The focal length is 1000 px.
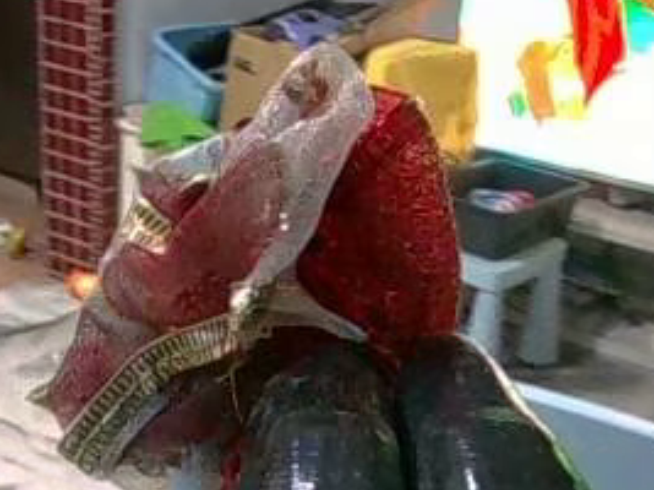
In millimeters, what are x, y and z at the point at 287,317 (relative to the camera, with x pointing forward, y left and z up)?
(98, 4, -7)

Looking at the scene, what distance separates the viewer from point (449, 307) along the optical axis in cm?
10.3

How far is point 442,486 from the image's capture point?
6.8 centimetres

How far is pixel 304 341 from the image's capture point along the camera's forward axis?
9.7 cm

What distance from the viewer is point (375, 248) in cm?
9.8

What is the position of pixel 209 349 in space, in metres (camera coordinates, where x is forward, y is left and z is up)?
(0.099, 0.012, -0.010)

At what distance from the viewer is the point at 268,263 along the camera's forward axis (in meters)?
0.095

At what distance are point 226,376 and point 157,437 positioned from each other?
0.013m

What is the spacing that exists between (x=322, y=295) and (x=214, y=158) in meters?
0.017

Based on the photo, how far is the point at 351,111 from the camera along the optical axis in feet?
0.308

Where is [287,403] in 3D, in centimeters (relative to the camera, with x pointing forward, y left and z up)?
(8.0, 0.3, -1.3)

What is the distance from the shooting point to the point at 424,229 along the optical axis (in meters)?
0.100

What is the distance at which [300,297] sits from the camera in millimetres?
98

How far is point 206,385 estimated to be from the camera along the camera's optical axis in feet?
0.339
